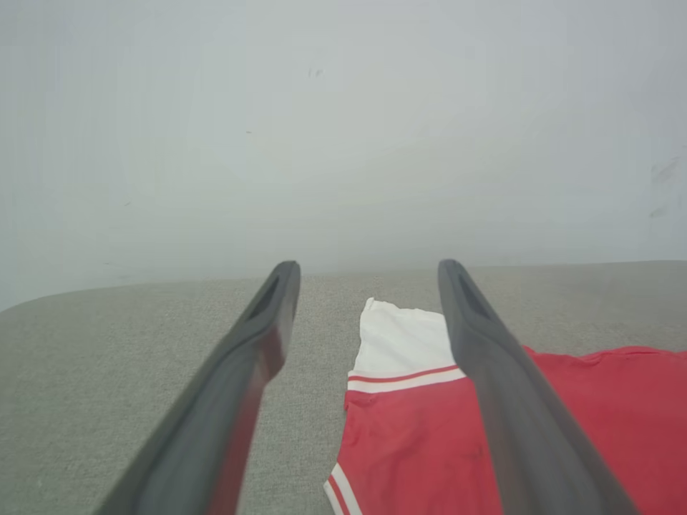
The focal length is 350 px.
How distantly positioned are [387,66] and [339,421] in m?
0.508

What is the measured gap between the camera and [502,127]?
1.938 feet

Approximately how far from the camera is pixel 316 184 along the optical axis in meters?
0.621

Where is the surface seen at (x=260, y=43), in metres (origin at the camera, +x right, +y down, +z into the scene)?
(-0.122, -0.316, 0.520)

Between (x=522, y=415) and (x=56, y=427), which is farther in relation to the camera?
(x=56, y=427)

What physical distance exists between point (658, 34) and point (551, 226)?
1.267 ft

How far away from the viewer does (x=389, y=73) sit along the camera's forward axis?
1.783 feet

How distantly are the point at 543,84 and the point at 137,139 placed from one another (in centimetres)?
67.9

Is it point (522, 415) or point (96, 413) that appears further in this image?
point (96, 413)

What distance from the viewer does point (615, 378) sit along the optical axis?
293mm

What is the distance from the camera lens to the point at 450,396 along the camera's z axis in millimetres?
287

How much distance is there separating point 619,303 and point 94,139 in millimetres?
790

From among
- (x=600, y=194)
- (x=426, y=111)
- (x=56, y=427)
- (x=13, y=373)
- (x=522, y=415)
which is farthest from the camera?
(x=600, y=194)

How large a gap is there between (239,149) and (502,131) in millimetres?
456

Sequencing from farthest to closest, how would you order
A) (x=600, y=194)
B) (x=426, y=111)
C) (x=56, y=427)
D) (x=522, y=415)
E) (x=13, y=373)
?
1. (x=600, y=194)
2. (x=426, y=111)
3. (x=13, y=373)
4. (x=56, y=427)
5. (x=522, y=415)

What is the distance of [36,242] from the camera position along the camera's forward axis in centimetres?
65.6

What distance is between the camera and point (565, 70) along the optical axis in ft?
1.811

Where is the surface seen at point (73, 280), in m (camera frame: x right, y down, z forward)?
(-0.500, 0.042, 0.698)

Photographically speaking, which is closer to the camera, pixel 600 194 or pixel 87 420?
pixel 87 420

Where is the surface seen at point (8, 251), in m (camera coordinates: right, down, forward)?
(-0.592, -0.011, 0.663)

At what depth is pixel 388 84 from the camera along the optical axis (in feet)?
1.809

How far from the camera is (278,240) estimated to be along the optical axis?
2.196 feet

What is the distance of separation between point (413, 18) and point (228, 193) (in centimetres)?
41.1
